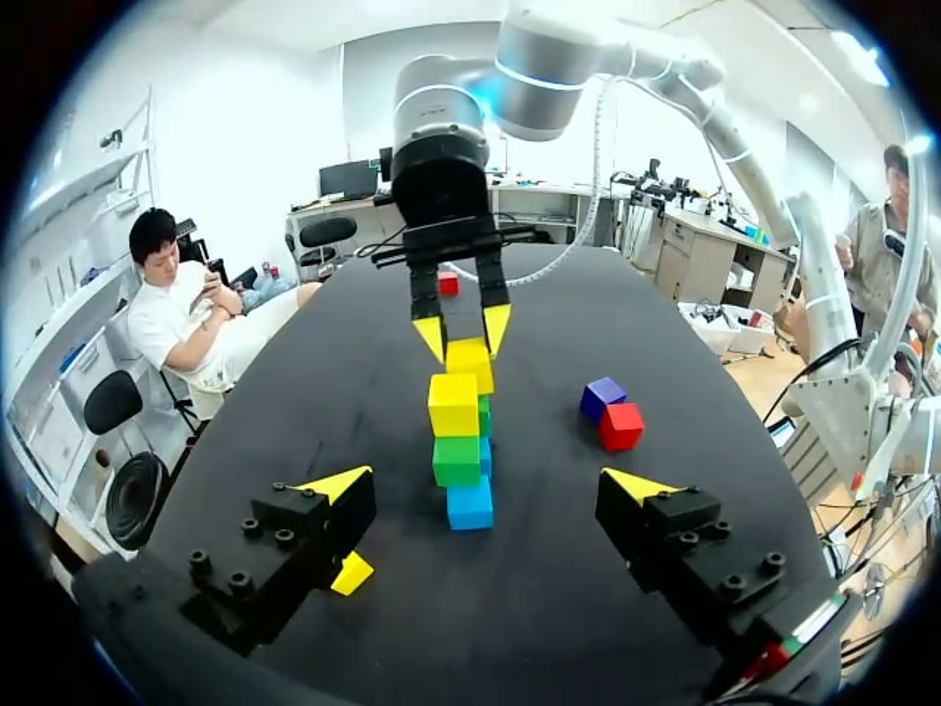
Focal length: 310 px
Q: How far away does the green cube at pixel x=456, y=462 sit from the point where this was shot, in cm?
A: 18.6 centimetres
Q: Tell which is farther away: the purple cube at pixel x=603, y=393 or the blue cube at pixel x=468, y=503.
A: the purple cube
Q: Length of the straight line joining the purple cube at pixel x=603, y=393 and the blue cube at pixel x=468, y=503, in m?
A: 0.161 metres
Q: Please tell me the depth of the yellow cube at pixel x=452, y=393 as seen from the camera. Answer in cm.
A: 19.5 centimetres
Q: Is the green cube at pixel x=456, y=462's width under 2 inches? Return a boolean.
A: true
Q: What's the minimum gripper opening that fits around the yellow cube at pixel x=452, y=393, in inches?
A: 1.2 inches
